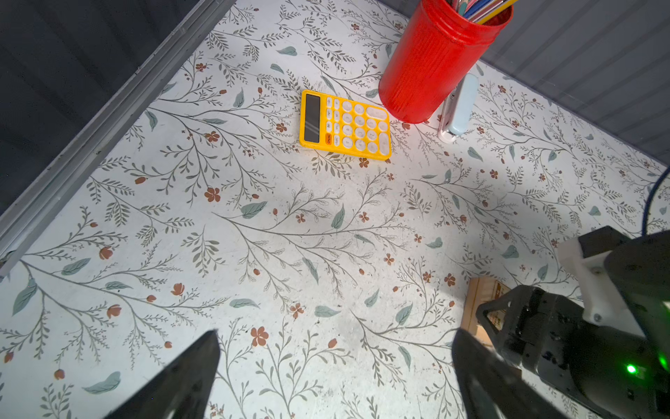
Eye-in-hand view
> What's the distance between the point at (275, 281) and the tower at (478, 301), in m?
0.258 m.
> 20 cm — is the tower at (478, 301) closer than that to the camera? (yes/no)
No.
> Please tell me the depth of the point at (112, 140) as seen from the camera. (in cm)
28.9 cm.
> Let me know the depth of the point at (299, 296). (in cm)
27.8 cm.
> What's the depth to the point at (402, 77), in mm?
337 mm.
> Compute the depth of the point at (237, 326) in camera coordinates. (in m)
0.255 m.
